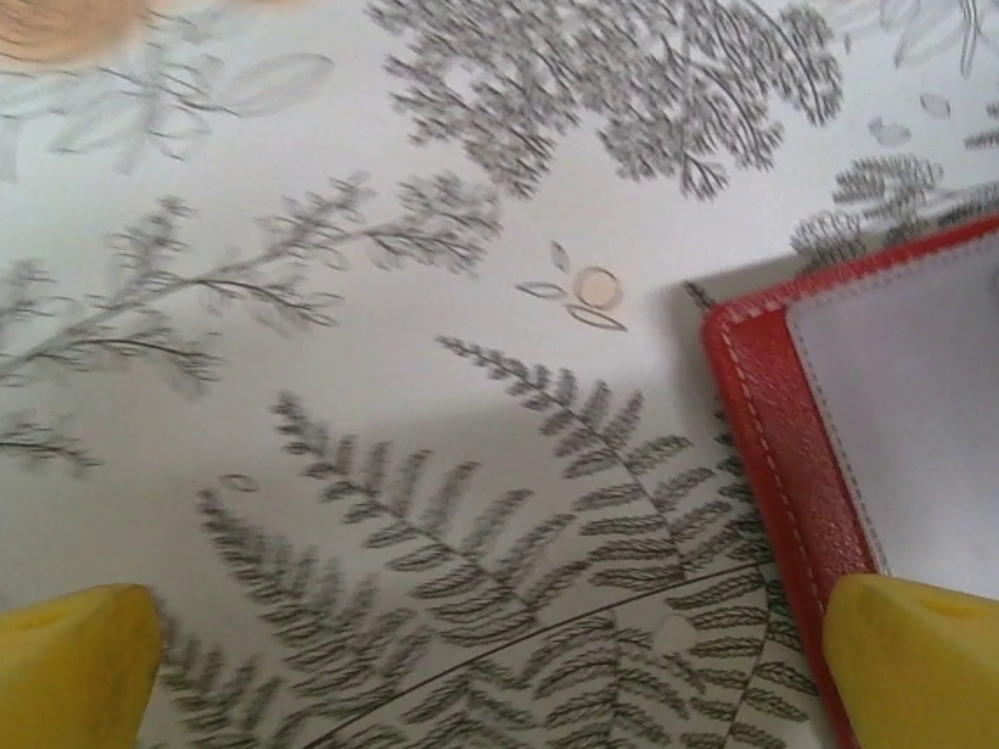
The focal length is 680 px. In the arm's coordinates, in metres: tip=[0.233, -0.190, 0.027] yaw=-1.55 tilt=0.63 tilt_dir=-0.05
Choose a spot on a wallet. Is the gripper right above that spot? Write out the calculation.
Wallet: at (877, 373)
Where the gripper would land: (488, 592)
Gap right in the image ≈ 0.066 m
Gap up in the image ≈ 0.034 m
Image right, in the arm's axes = (cos(yaw), sin(yaw)) = (cos(-1.55), sin(-1.55)) = (0.021, -1.000)
Image up, in the arm's axes = (-sin(yaw), cos(yaw)) = (1.000, 0.021)
Move = gap right * image right + gap up * image up = 0.066 * (0.021, -1.000) + 0.034 * (1.000, 0.021) = (0.035, -0.065) m
New position = tip + move = (0.233, -0.190) + (0.035, -0.065) = (0.268, -0.255) m
Distance to move = sqrt(0.035^2 + (-0.065)^2) = 0.074 m
Lined up (within 0.02 m)? 0.074 >= 0.02, so no
